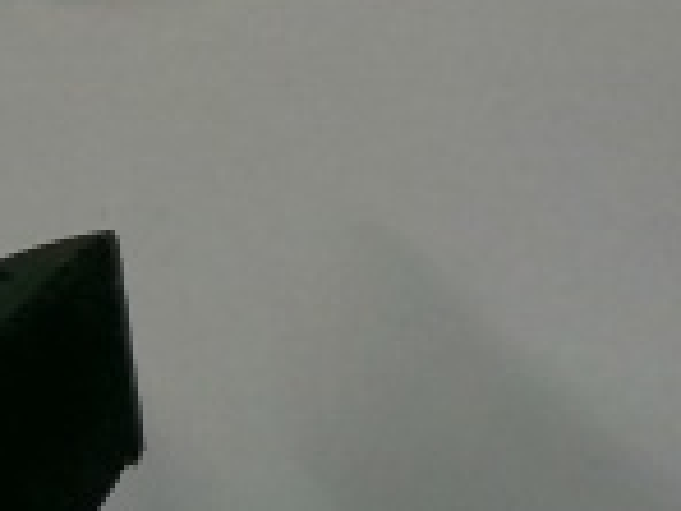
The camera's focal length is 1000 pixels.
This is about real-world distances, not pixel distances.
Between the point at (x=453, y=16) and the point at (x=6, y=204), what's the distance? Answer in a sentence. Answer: The direct distance between the point at (x=453, y=16) and the point at (x=6, y=204) works out to 7.1 cm.
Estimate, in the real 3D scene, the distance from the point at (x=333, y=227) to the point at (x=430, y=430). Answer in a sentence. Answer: As the crow flies, the point at (x=333, y=227) to the point at (x=430, y=430) is 3.3 cm.
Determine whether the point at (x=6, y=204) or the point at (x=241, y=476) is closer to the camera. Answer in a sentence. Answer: Between the point at (x=241, y=476) and the point at (x=6, y=204), the nearer to the camera turns out to be the point at (x=241, y=476).
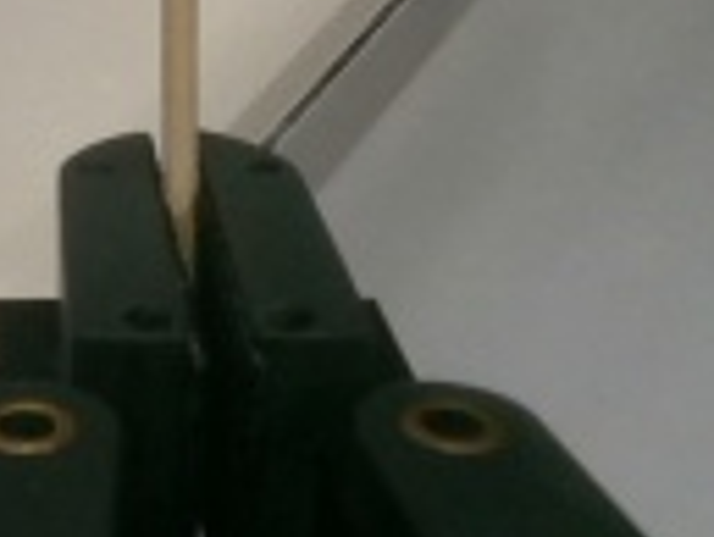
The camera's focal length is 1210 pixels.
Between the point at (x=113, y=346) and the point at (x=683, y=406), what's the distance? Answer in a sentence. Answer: The direct distance between the point at (x=113, y=346) and the point at (x=683, y=406) works out to 12.6 cm.
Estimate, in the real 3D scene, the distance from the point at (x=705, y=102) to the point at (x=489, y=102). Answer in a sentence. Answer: As the crow flies, the point at (x=705, y=102) to the point at (x=489, y=102) is 3.8 cm.
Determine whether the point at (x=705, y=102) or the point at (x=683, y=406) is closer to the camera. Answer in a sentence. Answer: Between the point at (x=683, y=406) and the point at (x=705, y=102), the nearer to the camera turns out to be the point at (x=683, y=406).
